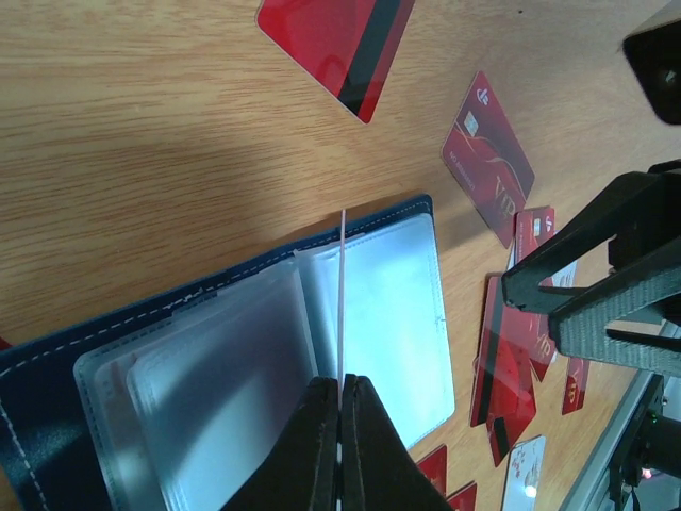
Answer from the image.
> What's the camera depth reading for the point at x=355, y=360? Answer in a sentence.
The point at x=355, y=360 has a depth from the camera of 14.6 centimeters.
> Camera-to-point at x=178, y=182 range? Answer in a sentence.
In camera coordinates, the point at x=178, y=182 has a depth of 11.0 centimeters.
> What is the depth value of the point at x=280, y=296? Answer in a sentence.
The depth of the point at x=280, y=296 is 12.3 centimeters.
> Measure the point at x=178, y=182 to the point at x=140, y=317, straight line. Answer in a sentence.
A straight line from the point at x=178, y=182 to the point at x=140, y=317 would be 3.6 centimeters long.
